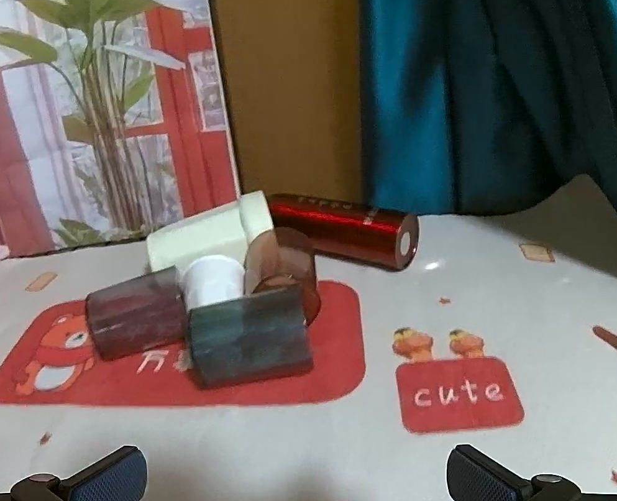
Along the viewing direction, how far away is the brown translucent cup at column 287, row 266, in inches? Approximately 15.9 in.
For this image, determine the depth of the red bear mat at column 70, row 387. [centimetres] About 36.6 cm.
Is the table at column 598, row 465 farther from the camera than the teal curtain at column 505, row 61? no
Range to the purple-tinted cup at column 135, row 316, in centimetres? About 38.7 cm.
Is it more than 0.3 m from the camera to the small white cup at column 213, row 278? yes
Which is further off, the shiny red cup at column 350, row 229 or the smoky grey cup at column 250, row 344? The shiny red cup is farther.
